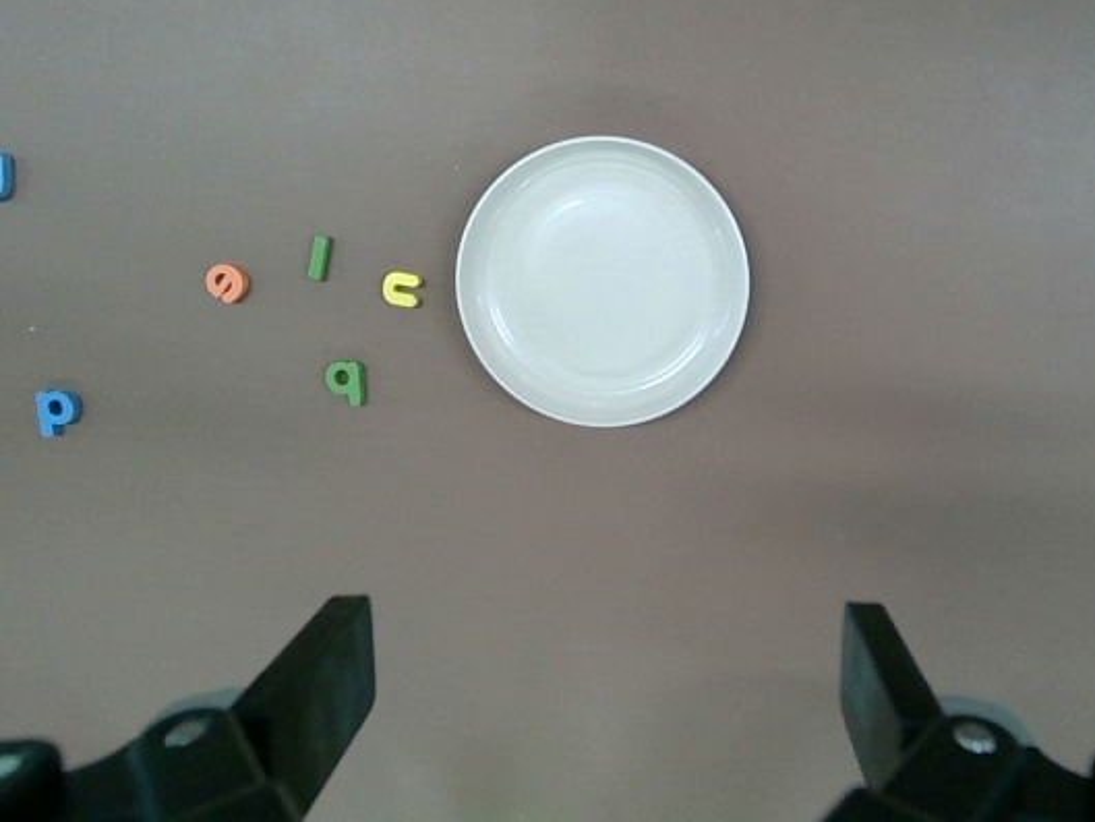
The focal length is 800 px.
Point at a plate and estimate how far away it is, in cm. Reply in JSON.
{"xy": [605, 263], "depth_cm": 55.9}
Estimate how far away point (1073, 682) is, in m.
0.625
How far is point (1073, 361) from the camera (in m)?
0.582
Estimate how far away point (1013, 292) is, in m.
0.573
